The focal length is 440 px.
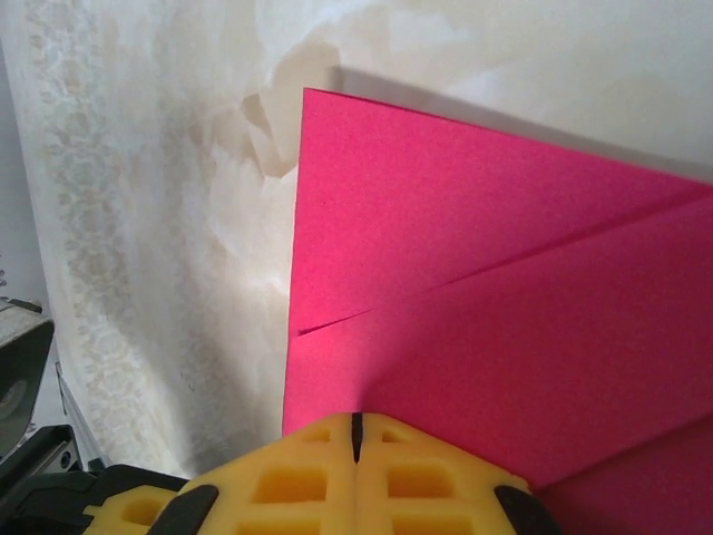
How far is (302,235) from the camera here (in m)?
0.097

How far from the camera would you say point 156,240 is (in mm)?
182

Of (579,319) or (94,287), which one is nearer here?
(579,319)

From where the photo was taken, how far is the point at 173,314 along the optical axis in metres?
0.183

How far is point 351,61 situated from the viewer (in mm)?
81

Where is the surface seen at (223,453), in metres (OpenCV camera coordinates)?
(-0.051, 0.069, 0.167)

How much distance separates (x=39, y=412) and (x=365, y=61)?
0.699m

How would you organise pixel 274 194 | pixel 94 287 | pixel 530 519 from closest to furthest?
pixel 530 519 < pixel 274 194 < pixel 94 287

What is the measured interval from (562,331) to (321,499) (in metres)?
0.046

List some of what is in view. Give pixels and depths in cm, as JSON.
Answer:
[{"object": "paper", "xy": [500, 322], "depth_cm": 6.5}]

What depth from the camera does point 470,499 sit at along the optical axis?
6.0 centimetres

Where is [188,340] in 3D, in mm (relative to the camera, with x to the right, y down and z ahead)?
(-66, 27, 173)

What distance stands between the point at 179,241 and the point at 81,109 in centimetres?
14.3

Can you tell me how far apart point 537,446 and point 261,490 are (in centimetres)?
4.2

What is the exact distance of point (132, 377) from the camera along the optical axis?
258mm

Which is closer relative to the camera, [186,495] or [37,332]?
[186,495]

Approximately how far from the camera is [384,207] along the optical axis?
0.253 feet

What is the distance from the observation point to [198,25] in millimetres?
123
